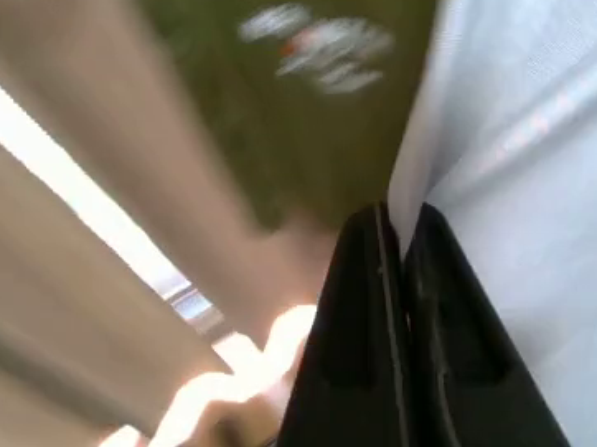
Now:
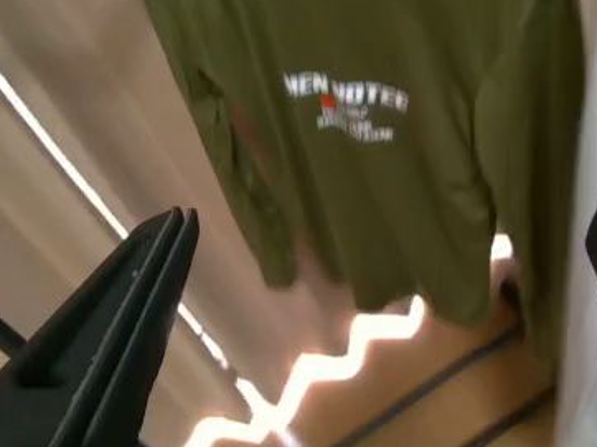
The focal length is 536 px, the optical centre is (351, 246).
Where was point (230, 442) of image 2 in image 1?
[220, 402]
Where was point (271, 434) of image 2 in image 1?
[256, 393]
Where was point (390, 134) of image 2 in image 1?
[374, 77]
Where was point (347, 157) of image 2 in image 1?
[326, 104]
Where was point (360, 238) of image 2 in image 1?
[344, 192]
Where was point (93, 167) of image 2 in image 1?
[45, 121]
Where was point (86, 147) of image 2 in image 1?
[35, 99]
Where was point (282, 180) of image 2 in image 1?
[256, 130]
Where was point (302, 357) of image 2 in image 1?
[289, 309]
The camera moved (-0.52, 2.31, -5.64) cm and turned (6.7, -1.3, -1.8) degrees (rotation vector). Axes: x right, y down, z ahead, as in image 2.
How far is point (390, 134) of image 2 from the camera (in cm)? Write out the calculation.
Match in image 1: (374, 77)
Lens distortion: small
Without the rotation = (374, 77) rotated by (-6.7, 1.3, 1.8) degrees = (390, 145)
Disparity in y = 145 − 134 = 11 px
Pixels from centre = 145 − 246 = -101 px
Depth = (focal length × move down − pixels from centre × move ahead) / disparity = (536 × 2.31 − (-101) × (-5.64)) / 11 = (1238.16 − 569.64) / 11 = 668.52 / 11 = 60.8 cm
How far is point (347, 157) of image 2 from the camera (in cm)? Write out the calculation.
Match in image 1: (326, 104)
Lens distortion: small
Without the rotation = (326, 104) rotated by (-6.7, 1.3, 1.8) degrees = (342, 169)
Disparity in y = 169 − 157 = 12 px
Pixels from centre = 169 − 246 = -77 px
Depth = (focal length × move down − pixels from centre × move ahead) / disparity = (536 × 2.31 − (-77) × (-5.64)) / 12 = (1238.16 − 434.28) / 12 = 803.88 / 12 = 67.0 cm
